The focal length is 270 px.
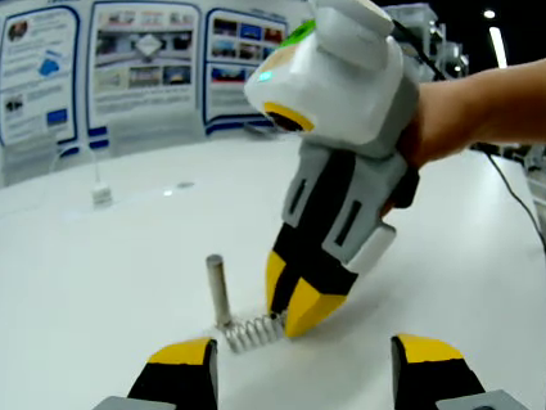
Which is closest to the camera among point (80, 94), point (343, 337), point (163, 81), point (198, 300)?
point (343, 337)

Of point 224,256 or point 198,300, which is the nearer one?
point 198,300

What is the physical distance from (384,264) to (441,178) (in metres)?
0.494

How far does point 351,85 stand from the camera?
0.104 meters

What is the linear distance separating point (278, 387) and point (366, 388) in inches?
2.11

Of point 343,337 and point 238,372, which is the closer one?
point 238,372

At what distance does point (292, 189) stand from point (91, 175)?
2.294 ft

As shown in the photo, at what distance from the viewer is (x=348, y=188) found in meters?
0.149

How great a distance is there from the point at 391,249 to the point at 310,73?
24.3 centimetres

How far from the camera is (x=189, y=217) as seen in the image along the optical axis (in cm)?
37.5

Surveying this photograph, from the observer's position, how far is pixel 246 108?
8.290 ft

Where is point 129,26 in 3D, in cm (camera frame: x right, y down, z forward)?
(-114.5, -136.8, 155.4)

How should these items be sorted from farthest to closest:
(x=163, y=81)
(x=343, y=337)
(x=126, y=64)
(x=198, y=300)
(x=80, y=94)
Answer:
1. (x=163, y=81)
2. (x=126, y=64)
3. (x=80, y=94)
4. (x=198, y=300)
5. (x=343, y=337)

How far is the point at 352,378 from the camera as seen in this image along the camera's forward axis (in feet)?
0.454

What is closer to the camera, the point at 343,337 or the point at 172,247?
the point at 343,337

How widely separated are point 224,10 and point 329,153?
2588 millimetres

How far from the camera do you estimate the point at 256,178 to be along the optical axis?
0.572 m

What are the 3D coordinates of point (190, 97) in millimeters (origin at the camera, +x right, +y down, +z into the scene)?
(-714, -915, 2128)

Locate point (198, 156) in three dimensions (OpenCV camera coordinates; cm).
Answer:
(-23.4, -15.2, 82.0)

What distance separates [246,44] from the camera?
2286 millimetres

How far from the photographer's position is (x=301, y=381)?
140mm

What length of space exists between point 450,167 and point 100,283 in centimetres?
93.9

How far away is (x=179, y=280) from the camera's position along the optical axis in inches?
9.37
